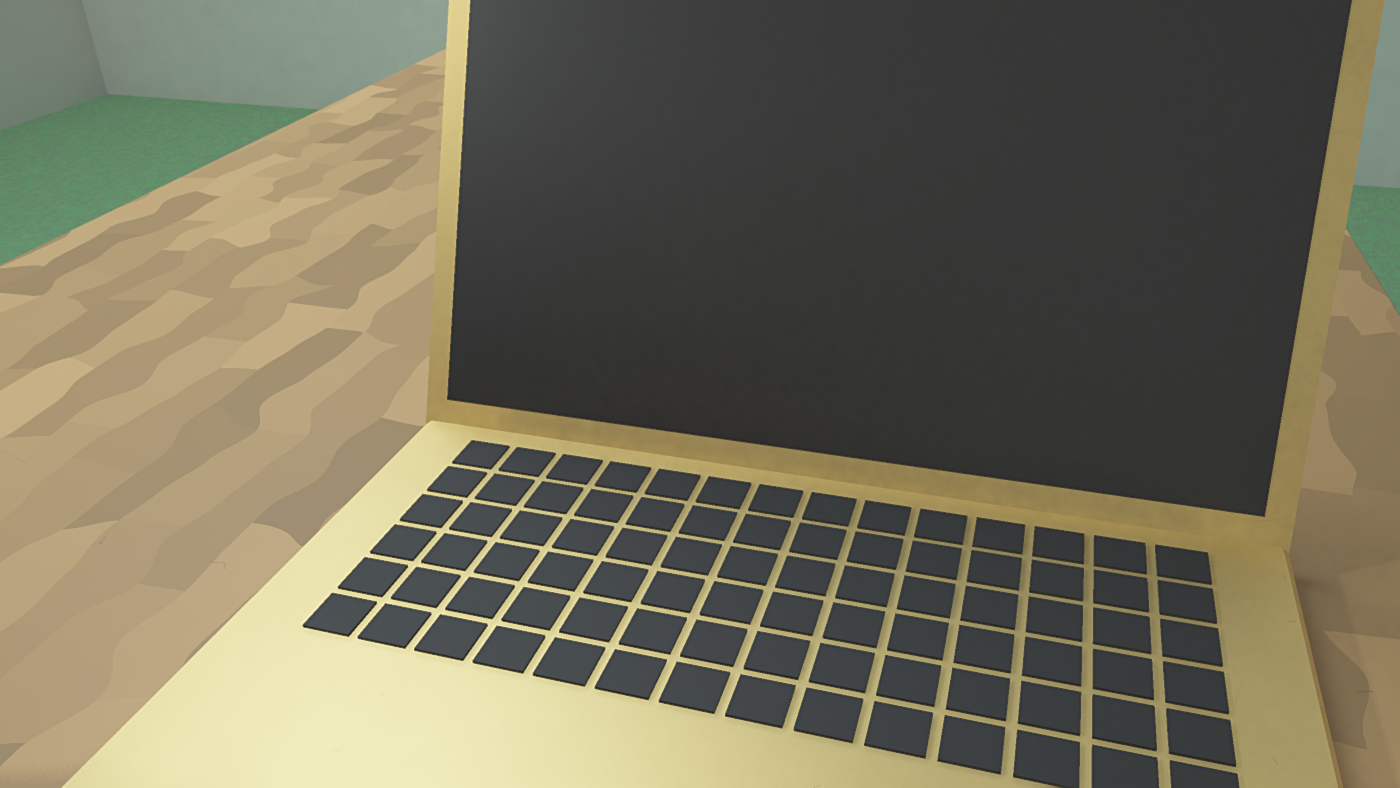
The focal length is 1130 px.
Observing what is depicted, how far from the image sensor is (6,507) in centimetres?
42.4

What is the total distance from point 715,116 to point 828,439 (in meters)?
0.12

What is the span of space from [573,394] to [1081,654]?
0.20m

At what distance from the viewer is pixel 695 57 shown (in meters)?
0.40

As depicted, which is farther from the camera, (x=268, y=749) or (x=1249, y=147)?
(x=1249, y=147)

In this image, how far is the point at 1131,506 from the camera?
1.245 ft

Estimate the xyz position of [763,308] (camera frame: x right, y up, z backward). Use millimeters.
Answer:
(23, 31, -407)

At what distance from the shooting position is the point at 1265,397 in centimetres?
36.4

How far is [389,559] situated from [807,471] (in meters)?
0.15

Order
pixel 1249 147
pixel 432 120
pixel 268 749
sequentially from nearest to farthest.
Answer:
pixel 268 749
pixel 1249 147
pixel 432 120

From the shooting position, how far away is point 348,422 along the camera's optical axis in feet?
1.56

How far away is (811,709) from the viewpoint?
0.31m

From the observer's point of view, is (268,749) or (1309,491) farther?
(1309,491)

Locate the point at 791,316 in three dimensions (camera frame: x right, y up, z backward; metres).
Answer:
(0.033, 0.028, -0.404)

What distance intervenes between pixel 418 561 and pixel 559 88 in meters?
0.18

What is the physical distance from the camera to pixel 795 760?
294 millimetres

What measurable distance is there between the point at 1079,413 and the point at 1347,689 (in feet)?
0.37

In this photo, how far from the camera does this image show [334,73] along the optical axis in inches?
151.32

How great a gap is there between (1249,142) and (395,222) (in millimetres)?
483

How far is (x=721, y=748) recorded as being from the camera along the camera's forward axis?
29.8cm

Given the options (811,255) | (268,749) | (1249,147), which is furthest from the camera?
(811,255)

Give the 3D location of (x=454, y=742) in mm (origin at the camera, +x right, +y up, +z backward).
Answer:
(-65, -93, -301)
